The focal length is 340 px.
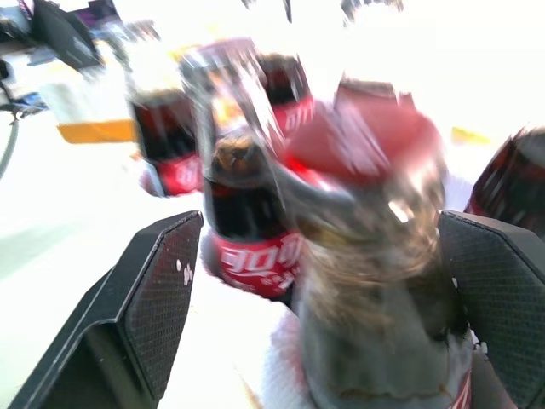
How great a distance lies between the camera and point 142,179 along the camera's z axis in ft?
0.72

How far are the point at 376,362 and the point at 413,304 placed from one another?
0.078ft

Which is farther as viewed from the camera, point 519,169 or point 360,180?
point 519,169

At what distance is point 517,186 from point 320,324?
9.5 centimetres

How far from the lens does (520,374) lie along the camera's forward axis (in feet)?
0.21

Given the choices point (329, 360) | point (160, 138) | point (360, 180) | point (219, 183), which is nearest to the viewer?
point (360, 180)

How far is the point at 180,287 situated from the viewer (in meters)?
0.08

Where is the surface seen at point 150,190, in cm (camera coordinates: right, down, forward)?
(-7.8, -0.9, 22.2)

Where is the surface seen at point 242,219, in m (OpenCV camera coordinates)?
(-0.011, 0.007, 0.148)

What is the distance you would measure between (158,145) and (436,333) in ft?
0.59

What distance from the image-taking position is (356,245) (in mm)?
75

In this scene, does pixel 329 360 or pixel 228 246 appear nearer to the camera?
pixel 329 360

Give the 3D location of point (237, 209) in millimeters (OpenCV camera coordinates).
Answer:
(-14, 2, 146)

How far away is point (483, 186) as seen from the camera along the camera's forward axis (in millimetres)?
140

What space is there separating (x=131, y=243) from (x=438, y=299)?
0.07 meters

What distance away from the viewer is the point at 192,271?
90mm

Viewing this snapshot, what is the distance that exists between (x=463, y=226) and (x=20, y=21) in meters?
0.24

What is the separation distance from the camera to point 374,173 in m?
0.07

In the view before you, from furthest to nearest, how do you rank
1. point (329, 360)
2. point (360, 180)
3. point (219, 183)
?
point (219, 183)
point (329, 360)
point (360, 180)

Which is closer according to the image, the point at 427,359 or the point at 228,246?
the point at 427,359

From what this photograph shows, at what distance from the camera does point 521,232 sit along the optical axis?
72mm

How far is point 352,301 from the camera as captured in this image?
8.2cm

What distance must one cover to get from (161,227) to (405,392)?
0.08 meters
